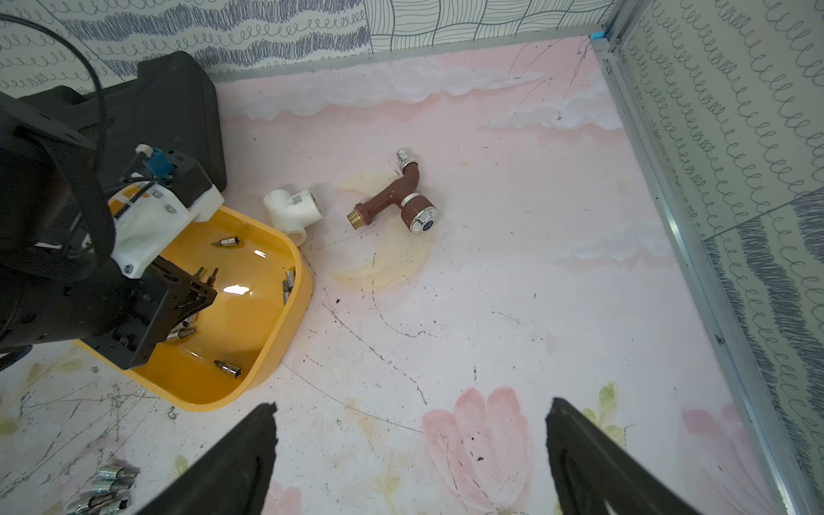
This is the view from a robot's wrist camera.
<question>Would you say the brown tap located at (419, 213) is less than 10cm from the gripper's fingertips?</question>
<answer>Nope.</answer>
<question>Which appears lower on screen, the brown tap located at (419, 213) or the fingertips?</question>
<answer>The fingertips.</answer>
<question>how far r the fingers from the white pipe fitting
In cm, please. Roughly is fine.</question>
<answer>29cm.</answer>
